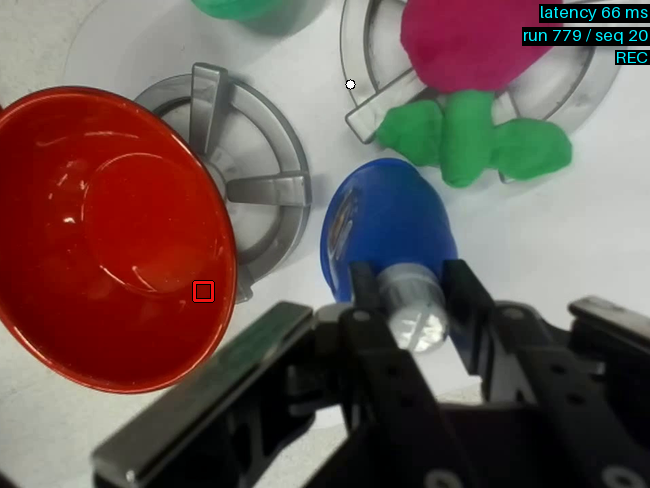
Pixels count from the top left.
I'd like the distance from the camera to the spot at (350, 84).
about 26.5 centimeters
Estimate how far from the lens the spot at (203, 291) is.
about 28.7 centimeters
